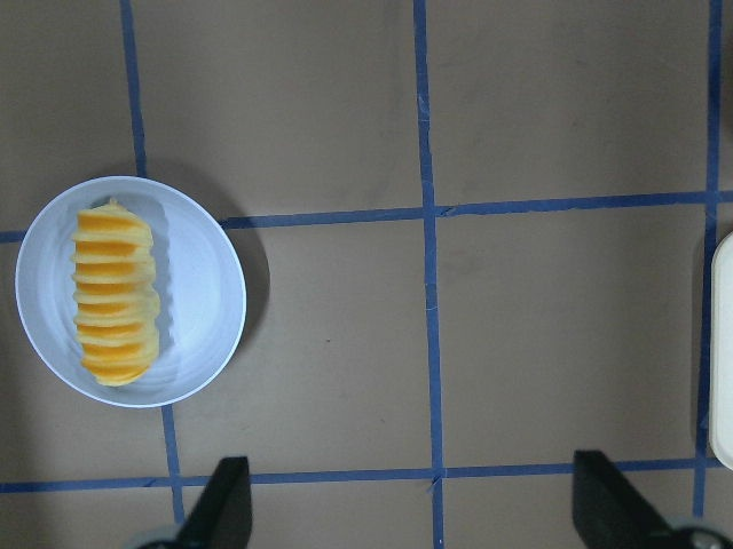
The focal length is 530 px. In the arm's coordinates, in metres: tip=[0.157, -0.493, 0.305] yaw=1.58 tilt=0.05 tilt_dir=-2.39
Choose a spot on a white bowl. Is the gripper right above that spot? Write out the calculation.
White bowl: pixel (199, 285)
Spot straight below the gripper: (395, 312)
Error right in the image ≈ -0.174 m
Error up in the image ≈ 0.029 m
Image right, in the arm's axes = (cos(yaw), sin(yaw)) = (cos(1.58), sin(1.58)) = (-0.009, 1.000)
Image up, in the arm's axes = (-sin(yaw), cos(yaw)) = (-1.000, -0.009)
Move = error right · image right + error up · image up = -0.174 · (-0.009, 1.000) + 0.029 · (-1.000, -0.009) = (-0.027, -0.174) m
Target = tip + move = (0.157, -0.493) + (-0.027, -0.174) = (0.130, -0.667) m
Length of the move = √((-0.027)² + (-0.174)²) = 0.176 m
Lined up (within 0.02 m)? 0.176 ≥ 0.02, so no
